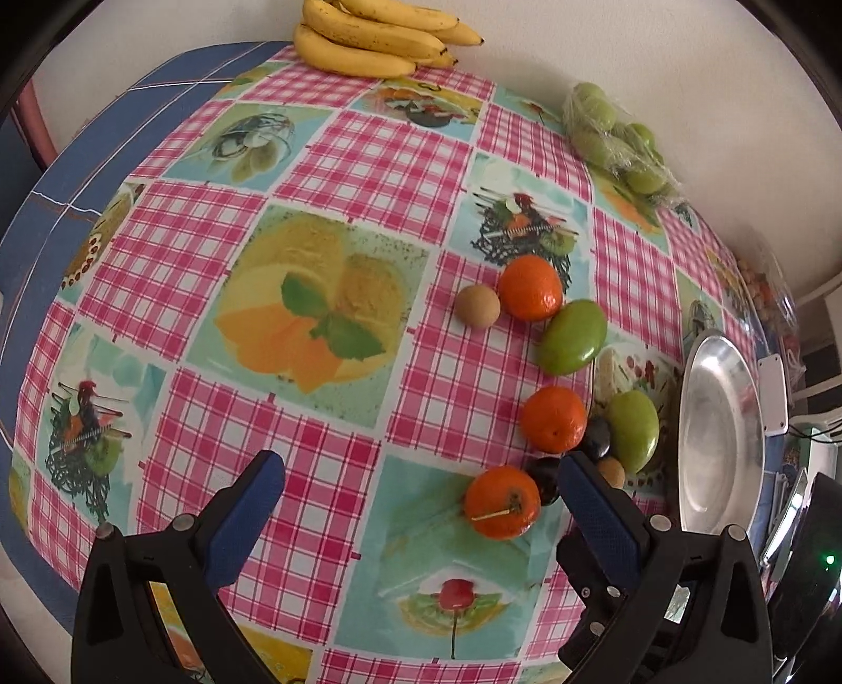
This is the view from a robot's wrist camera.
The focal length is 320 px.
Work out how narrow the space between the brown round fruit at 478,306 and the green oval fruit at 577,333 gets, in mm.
28 mm
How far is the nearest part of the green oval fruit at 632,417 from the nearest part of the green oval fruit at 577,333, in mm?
29 mm
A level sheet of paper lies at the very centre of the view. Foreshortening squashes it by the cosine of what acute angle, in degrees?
23°
